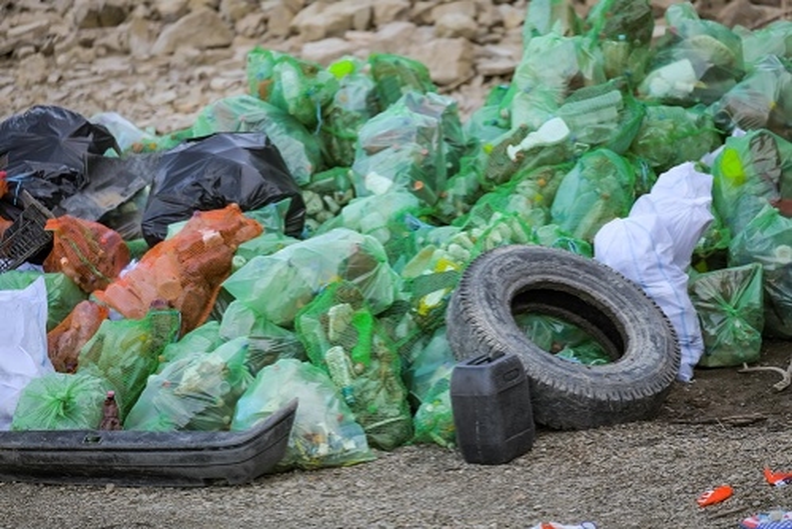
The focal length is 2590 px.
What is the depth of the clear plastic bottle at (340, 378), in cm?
968.0
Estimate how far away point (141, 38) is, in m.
22.125
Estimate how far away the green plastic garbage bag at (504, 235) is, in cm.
1134.4
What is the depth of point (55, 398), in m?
9.656
